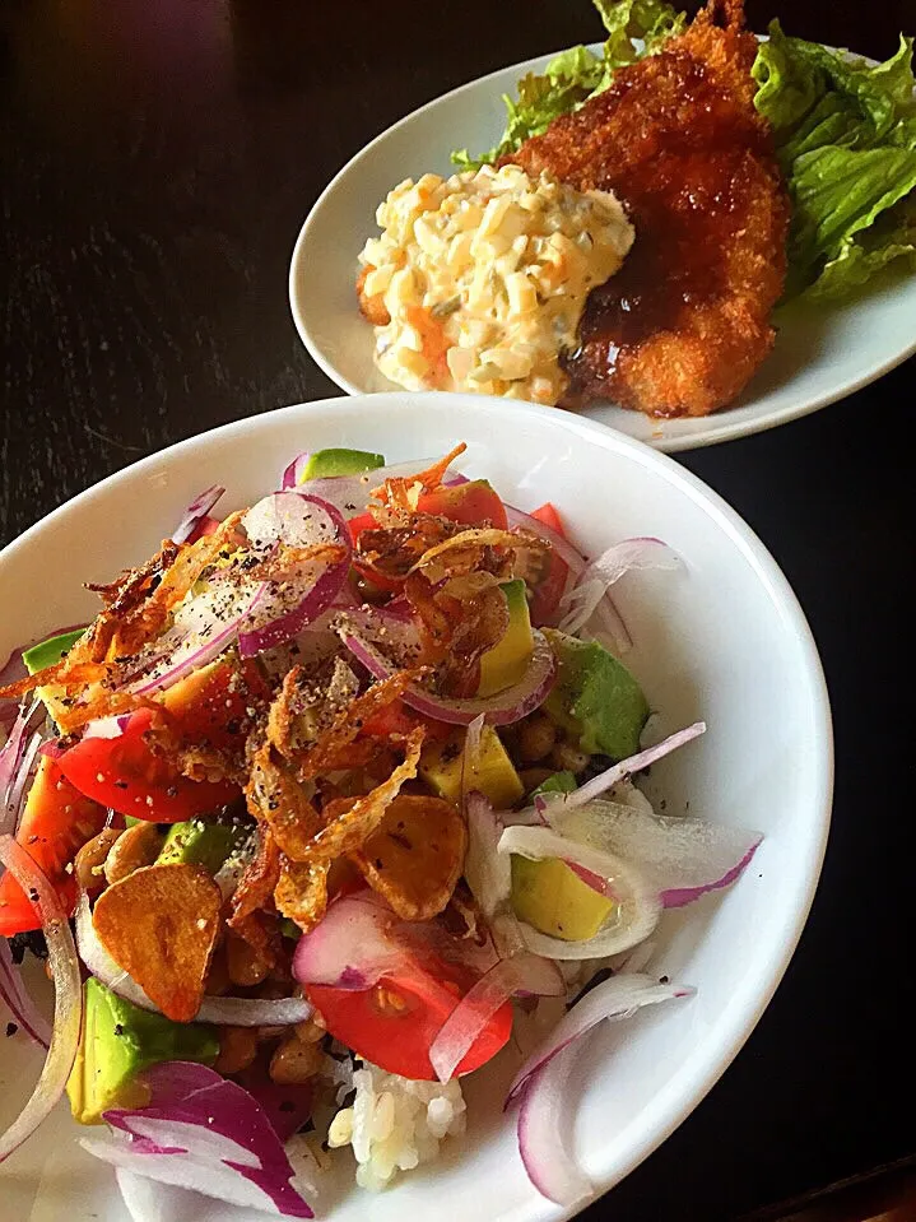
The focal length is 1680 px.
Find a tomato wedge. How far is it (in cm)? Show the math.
Pixel: (408, 1020)
Edges: (321, 1014), (510, 1025)
Apparent size = sqrt((510 - 321)^2 + (1025 - 1014)^2) = 189 px
Actual size: about 3.8 cm
Distance = focal length * actual size / apparent size = 1680 * 3.8 / 189 = 33.8 cm
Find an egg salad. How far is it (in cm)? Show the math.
Pixel: (486, 278)
Edges: (376, 334), (623, 212)
Apparent size = sqrt((623 - 376)^2 + (334 - 212)^2) = 275 px
Actual size: about 8.4 cm
Distance = focal length * actual size / apparent size = 1680 * 8.4 / 275 = 51.3 cm
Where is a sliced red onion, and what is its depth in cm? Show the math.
Pixel: (208, 1006)
Edges: (78, 947), (302, 1021)
Apparent size = sqrt((302 - 78)^2 + (1021 - 947)^2) = 236 px
Actual size: about 5.0 cm
Distance = focal length * actual size / apparent size = 1680 * 5.0 / 236 = 35.6 cm
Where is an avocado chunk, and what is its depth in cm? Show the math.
Pixel: (126, 1051)
Edges: (66, 1085), (201, 1023)
Apparent size = sqrt((201 - 66)^2 + (1085 - 1023)^2) = 149 px
Actual size: about 3.0 cm
Distance = focal length * actual size / apparent size = 1680 * 3.0 / 149 = 33.8 cm
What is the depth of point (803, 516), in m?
0.464
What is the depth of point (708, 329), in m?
0.490
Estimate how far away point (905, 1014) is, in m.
0.370
